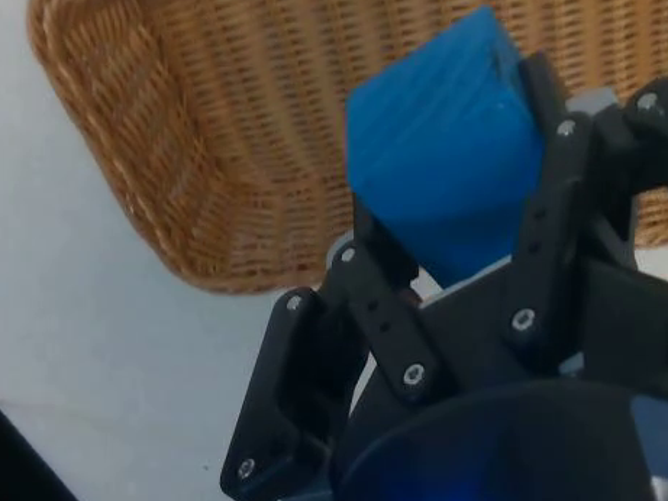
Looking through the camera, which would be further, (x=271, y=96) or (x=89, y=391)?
(x=89, y=391)

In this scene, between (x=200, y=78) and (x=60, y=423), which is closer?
(x=200, y=78)

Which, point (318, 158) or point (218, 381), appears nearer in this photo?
point (318, 158)

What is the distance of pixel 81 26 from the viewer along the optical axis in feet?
1.24

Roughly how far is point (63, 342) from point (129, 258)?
9.9 centimetres

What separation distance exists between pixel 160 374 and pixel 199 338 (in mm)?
50

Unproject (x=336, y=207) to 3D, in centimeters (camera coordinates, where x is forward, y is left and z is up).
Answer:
(46.6, -0.2, 2.3)

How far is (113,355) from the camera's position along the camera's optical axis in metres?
0.60

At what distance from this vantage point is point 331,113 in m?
0.44

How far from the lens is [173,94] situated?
436 millimetres

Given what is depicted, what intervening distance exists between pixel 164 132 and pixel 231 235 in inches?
2.72

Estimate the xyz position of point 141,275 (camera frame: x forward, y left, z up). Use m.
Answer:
(0.549, 0.119, -0.016)

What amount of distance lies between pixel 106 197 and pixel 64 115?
0.184 feet

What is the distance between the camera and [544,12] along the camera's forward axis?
399 mm

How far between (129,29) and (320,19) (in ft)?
0.29

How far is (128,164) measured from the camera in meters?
0.42

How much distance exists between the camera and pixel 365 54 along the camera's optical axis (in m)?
0.42

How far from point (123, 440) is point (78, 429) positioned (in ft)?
0.11

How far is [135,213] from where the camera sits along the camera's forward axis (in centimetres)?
43.5

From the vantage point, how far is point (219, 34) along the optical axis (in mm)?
416

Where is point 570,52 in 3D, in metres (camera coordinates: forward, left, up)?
(0.412, -0.110, 0.092)

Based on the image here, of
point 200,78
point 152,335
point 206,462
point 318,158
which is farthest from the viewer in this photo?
point 206,462

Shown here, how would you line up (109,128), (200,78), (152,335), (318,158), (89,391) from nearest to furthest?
(109,128)
(200,78)
(318,158)
(152,335)
(89,391)
